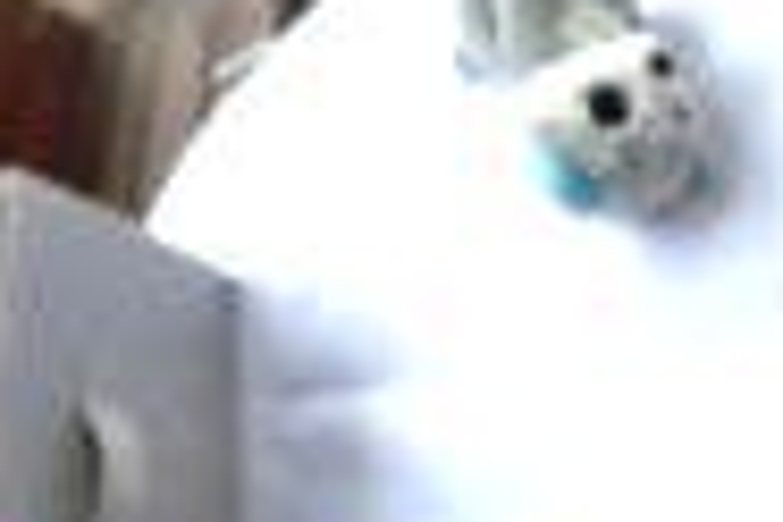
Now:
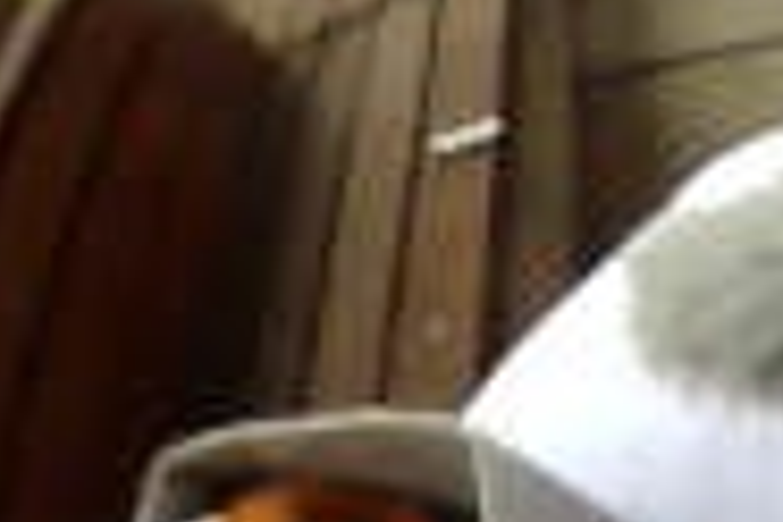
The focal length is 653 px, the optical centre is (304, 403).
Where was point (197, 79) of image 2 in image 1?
[16, 58]
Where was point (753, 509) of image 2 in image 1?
[341, 228]
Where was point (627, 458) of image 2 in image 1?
[248, 225]
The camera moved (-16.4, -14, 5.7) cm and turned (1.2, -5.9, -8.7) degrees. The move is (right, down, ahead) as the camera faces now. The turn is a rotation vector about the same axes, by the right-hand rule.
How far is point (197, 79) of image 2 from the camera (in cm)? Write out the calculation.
Same point in image 1: (16, 58)
Lens distortion: too large to triangulate
Depth by eye ≈ 134.0 cm
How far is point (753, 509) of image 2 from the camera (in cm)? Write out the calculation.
Same point in image 1: (341, 228)
Lens distortion: too large to triangulate
Depth by eye ≈ 29.9 cm
